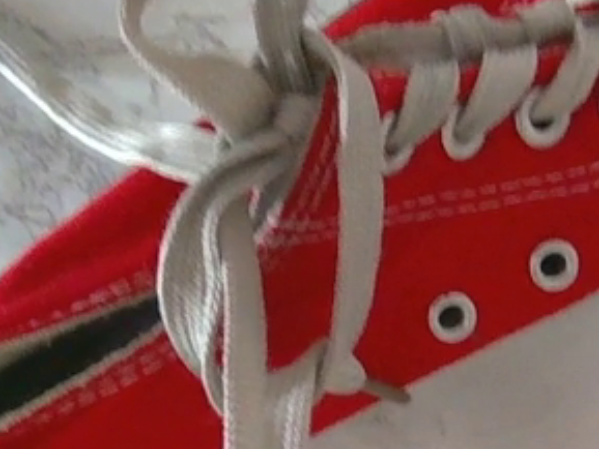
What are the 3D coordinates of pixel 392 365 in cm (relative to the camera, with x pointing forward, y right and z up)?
(14.3, 1.6, -2.5)

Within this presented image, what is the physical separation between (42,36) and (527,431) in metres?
0.157

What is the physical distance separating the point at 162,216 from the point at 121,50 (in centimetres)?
7.9

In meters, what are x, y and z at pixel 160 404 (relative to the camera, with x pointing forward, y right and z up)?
(0.139, -0.024, -0.031)

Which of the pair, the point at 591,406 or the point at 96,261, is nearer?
the point at 96,261

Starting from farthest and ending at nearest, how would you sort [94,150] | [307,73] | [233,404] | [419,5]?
[94,150]
[419,5]
[307,73]
[233,404]

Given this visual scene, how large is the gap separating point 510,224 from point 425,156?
19 mm

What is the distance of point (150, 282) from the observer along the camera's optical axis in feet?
0.463

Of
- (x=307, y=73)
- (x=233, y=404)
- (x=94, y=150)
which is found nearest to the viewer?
(x=233, y=404)

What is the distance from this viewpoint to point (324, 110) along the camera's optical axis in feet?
0.421

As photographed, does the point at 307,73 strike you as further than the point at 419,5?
No

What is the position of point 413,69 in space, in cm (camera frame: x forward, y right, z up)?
(13.2, 1.8, 2.4)

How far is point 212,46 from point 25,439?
0.370ft

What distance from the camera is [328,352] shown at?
128 mm

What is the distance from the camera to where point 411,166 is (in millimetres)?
137

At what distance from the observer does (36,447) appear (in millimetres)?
137

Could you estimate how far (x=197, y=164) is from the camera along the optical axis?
6.06 inches

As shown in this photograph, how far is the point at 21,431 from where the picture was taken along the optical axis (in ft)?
0.446

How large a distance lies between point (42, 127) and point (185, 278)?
110 mm

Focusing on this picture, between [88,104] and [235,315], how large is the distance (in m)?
0.117

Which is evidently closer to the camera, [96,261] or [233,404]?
[233,404]

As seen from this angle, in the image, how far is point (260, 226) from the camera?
12.8 centimetres

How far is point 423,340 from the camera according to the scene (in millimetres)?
143
